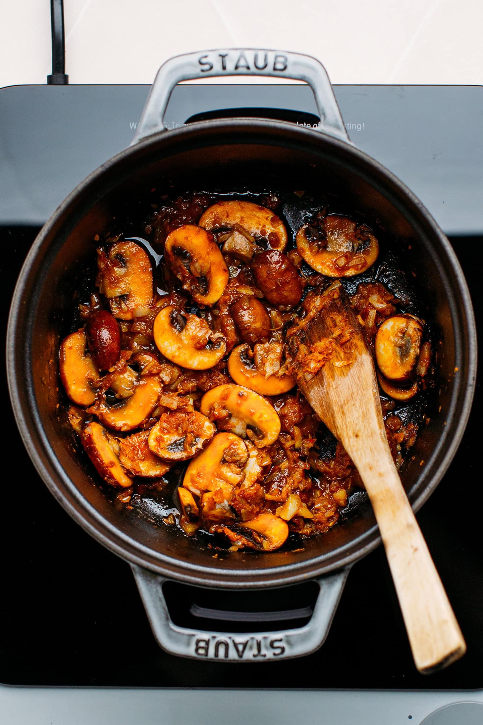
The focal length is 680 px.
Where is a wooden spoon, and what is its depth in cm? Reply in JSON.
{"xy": [376, 471], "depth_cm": 35.6}
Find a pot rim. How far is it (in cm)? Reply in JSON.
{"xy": [111, 531], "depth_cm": 36.4}
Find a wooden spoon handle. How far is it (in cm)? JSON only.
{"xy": [411, 567], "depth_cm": 32.2}
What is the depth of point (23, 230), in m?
0.40
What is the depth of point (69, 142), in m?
0.40
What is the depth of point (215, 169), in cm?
40.0
